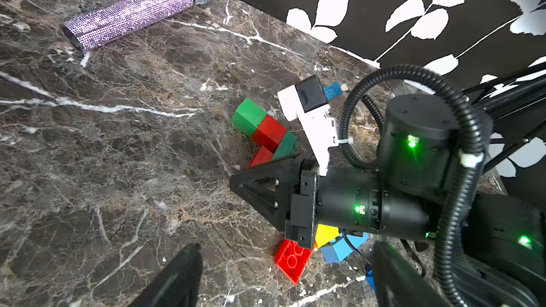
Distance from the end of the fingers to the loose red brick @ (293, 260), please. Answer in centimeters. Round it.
About 21 cm
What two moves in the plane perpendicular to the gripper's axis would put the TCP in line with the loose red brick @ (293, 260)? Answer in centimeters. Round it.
Right: 1 cm; down: 18 cm
